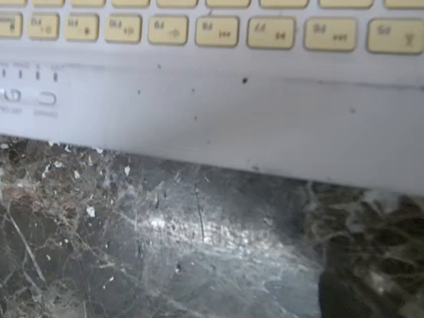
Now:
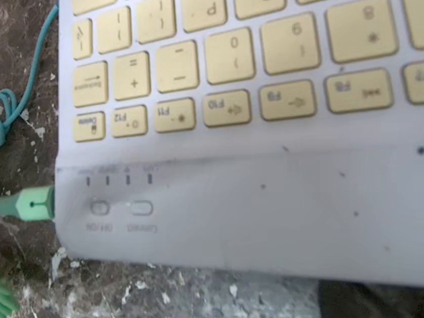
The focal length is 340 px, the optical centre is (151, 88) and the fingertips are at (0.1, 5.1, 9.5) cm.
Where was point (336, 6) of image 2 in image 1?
out of view
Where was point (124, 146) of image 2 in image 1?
[37, 47]
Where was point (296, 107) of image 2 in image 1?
[173, 36]
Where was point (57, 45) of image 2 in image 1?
out of view
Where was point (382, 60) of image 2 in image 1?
[237, 10]
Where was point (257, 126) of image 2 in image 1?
[143, 46]
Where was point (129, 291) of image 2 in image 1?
[48, 169]
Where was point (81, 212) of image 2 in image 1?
out of view
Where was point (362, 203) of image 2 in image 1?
[201, 111]
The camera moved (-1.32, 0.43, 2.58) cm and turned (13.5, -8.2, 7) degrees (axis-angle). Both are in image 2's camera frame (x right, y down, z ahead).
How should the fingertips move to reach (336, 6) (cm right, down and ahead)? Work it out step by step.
Same point in image 1: out of view, so can't triangulate
Depth by eye ≈ 8.8 cm
Right of the camera = (x − centre x) × depth ÷ focal length = (336 − 151) × 8.8 ÷ 340 = 4.8 cm
Down from the camera = (y − centre y) × depth ÷ focal length = (6 − 88) × 8.8 ÷ 340 = -2.1 cm
From the fingertips = (right, down, depth) − fingertips = (4.8, -2.1, 8.8) − (0.1, 5.1, 9.5) = (4.7, -7.2, -0.7) cm
Is that point where the fingertips would close? no
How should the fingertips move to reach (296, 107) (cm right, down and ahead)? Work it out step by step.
Same point in image 1: (173, 36)
Lens distortion: small
Without the rotation = (173, 36) rotated by (-13.5, 8.2, -7) degrees = (221, 111)
Shift in x = 221 − 296 = -75 px
Pixels from centre = 221 − 151 = 70 px
Depth = (focal length × move right − pixels from centre × move ahead) ÷ shift = (340 × (-1.32) − 70 × 2.58) ÷ (-75) = (-448.8 − 180.6) ÷ (-75) = -629.4 ÷ (-75) = 8.4 cm
Right of the camera = (x − centre x) × depth ÷ focal length = (296 − 151) × 8.4 ÷ 340 = 3.6 cm
Down from the camera = (y − centre y) × depth ÷ focal length = (107 − 88) × 8.4 ÷ 340 = 0.5 cm
From the fingertips = (right, down, depth) − fingertips = (3.6, 0.5, 8.4) − (0.1, 5.1, 9.5) = (3.5, -4.6, -1.1) cm
Is that point where the fingertips would close? no
